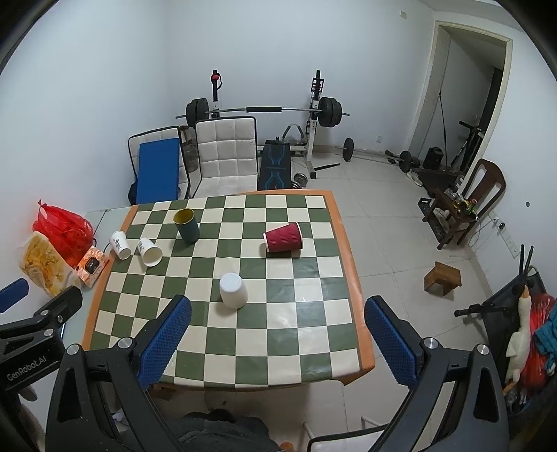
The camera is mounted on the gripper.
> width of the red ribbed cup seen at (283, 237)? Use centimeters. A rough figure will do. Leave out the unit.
8
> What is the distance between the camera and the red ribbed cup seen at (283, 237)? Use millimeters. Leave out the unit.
641
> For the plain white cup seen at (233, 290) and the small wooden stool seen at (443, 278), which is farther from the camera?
small wooden stool
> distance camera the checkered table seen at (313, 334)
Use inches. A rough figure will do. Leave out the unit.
20
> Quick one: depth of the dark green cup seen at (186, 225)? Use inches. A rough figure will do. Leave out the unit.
25
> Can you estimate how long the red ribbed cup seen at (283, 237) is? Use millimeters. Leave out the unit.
112
